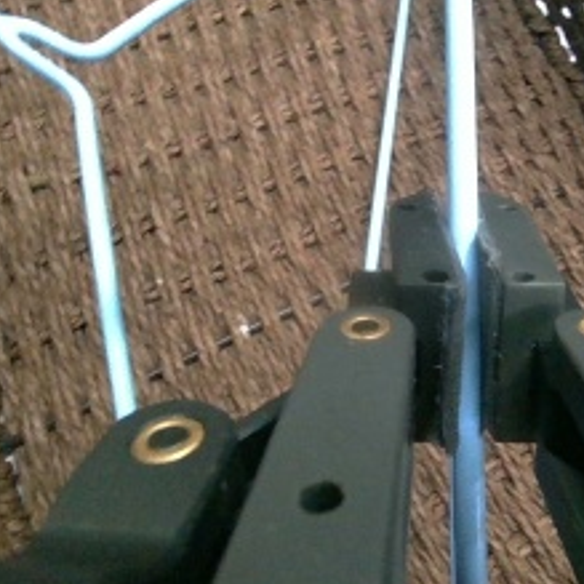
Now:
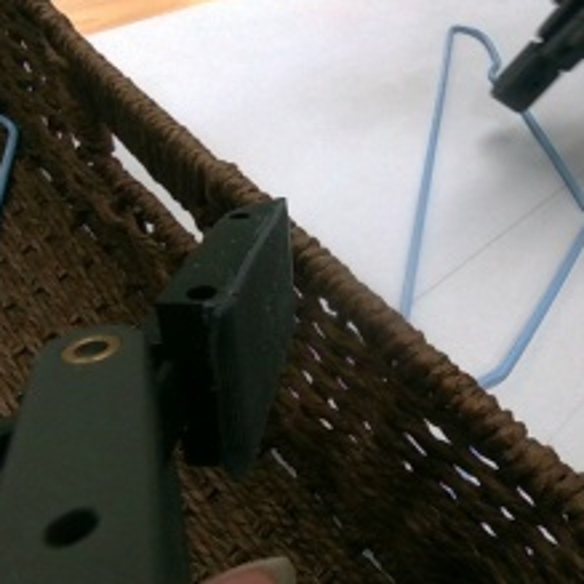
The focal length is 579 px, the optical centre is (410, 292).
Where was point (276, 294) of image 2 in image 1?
on the gripper
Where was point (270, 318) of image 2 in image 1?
on the gripper
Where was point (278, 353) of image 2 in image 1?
on the gripper
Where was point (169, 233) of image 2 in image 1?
out of view
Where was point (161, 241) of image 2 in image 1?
out of view
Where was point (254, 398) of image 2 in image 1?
on the gripper
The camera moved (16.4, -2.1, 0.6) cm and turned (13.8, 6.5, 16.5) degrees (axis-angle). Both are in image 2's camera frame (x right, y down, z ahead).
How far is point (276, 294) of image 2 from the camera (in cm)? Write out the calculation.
In image 1: it moves with the camera, so can't triangulate
Estimated depth ~ 10.0 cm
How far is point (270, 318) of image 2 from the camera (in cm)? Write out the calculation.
In image 1: it moves with the camera, so can't triangulate
Estimated depth ~ 9.8 cm
